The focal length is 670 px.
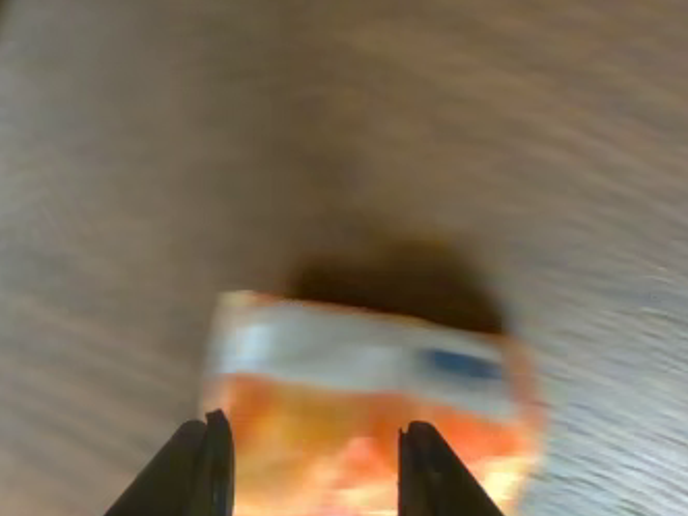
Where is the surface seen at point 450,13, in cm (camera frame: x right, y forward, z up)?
(1.7, 10.5, 3.9)

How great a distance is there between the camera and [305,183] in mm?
118

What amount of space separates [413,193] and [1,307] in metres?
0.087

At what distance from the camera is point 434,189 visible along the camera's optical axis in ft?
0.382

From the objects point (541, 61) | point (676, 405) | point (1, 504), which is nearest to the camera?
point (541, 61)

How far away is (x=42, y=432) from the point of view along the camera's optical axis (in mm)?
145

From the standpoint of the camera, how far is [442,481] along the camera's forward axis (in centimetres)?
7.6

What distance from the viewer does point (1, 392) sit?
0.142 meters

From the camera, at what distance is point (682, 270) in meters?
0.118

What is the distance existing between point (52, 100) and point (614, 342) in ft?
0.359

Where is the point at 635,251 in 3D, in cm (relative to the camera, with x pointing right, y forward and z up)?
(4.9, 11.7, 0.1)

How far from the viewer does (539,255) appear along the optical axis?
11.9cm

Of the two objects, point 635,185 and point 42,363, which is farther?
point 42,363

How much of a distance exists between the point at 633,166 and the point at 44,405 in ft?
0.407

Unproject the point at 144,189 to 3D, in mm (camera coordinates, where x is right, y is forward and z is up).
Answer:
(-37, 121, 13)

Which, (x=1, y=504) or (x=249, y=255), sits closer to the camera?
(x=249, y=255)

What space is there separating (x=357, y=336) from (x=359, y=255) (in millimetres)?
17

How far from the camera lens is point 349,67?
11.0 cm

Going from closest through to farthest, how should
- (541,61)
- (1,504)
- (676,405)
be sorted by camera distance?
(541,61)
(676,405)
(1,504)

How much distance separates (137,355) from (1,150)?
48 mm

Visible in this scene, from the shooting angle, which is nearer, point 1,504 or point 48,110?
point 48,110

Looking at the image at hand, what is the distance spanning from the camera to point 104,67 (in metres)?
0.113

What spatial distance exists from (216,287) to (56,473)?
6.2 centimetres
